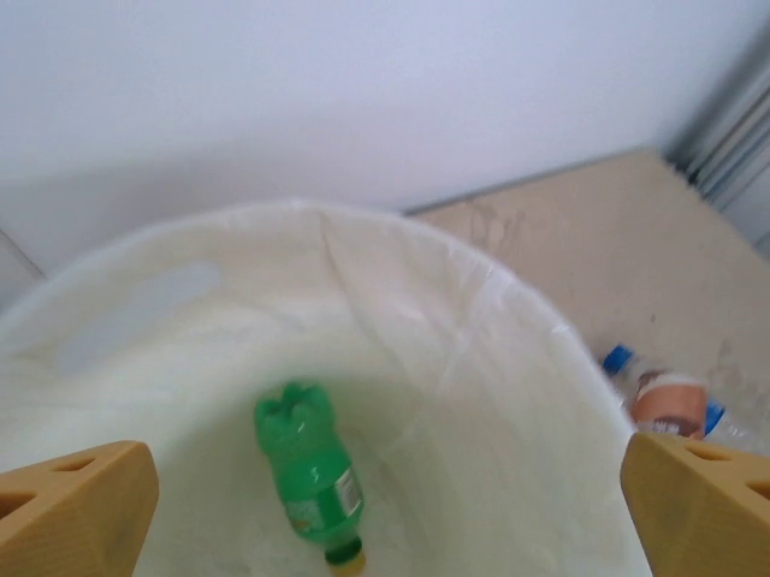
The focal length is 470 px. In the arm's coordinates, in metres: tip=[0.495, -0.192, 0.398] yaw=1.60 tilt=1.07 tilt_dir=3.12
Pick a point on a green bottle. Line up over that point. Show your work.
Green bottle: at (317, 483)
Where the gripper would land: (337, 574)
Gap right in the picture ≈ -0.019 m
Gap up in the picture ≈ 0.043 m
Picture right, in the arm's axes = (cos(yaw), sin(yaw)) = (cos(1.60), sin(1.60)) = (-0.029, 1.000)
Picture up, in the arm's axes = (-sin(yaw), cos(yaw)) = (-1.000, -0.029)
Move = gap right × picture right + gap up × picture up = -0.019 × (-0.029, 1.000) + 0.043 × (-1.000, -0.029) = (-0.042, -0.020) m
Goal = tip + move = (0.495, -0.192) + (-0.042, -0.020) = (0.453, -0.212) m
Distance to move = √((-0.042)² + (-0.020)²) = 0.047 m
Already lined up (within 0.02 m)? 0.047 ≥ 0.02, so no
